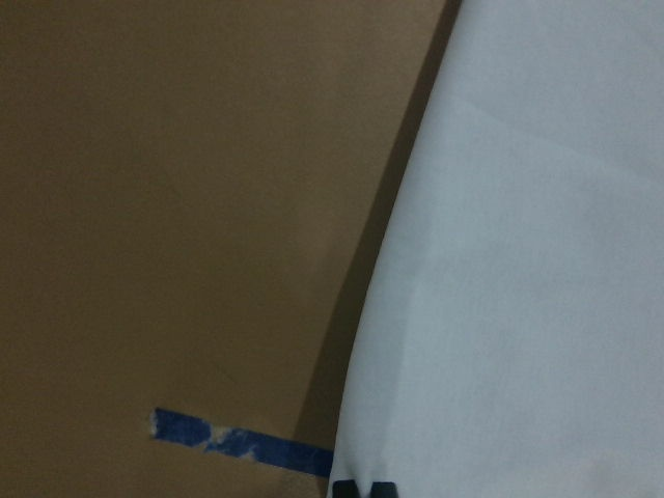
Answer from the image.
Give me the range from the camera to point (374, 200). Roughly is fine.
0.18 m
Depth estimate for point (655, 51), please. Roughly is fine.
0.20 m
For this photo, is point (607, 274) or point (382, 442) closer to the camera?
point (382, 442)
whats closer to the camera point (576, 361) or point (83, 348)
point (83, 348)
